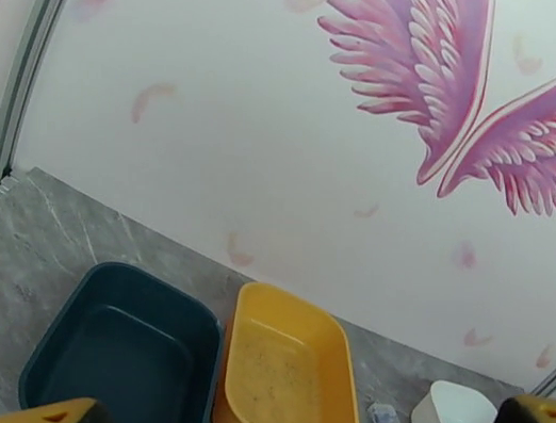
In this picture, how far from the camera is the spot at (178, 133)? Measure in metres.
0.604 m
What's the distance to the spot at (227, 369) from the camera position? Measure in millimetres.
433 mm
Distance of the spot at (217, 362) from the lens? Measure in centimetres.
43.3 cm
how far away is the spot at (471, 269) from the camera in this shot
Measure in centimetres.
70.7 cm
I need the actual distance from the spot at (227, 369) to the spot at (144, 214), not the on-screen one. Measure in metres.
0.312 m
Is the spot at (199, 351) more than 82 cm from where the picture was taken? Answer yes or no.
no
